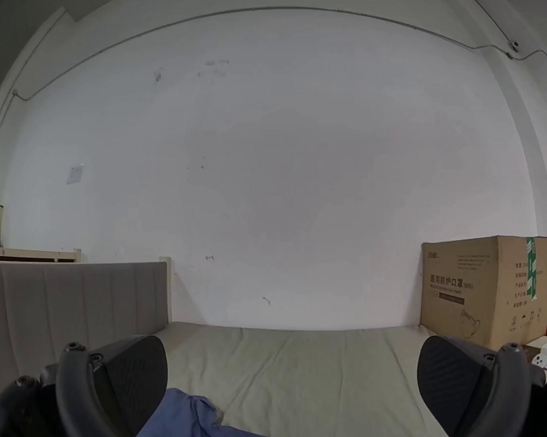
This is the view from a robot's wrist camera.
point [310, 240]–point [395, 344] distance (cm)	70
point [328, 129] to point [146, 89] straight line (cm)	153
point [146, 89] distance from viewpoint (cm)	152
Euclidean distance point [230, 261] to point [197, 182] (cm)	52
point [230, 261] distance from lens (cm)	124
